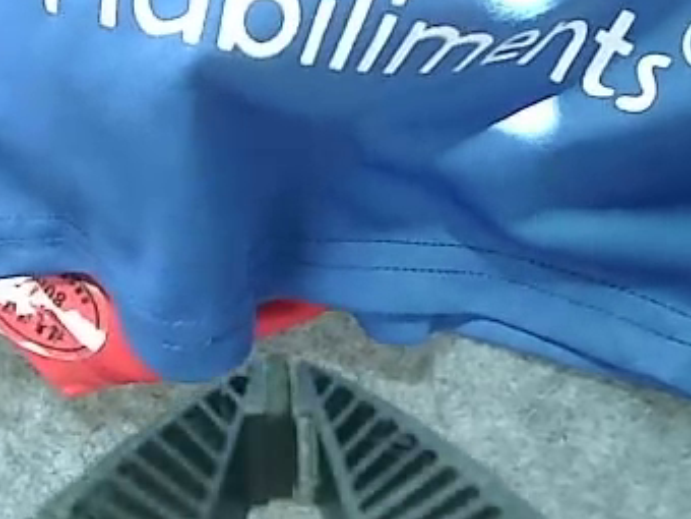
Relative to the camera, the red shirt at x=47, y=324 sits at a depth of 228 mm.
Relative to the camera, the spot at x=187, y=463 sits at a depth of 112 mm.
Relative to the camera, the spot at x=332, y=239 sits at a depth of 209 mm.
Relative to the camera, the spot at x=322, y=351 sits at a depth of 242 mm.
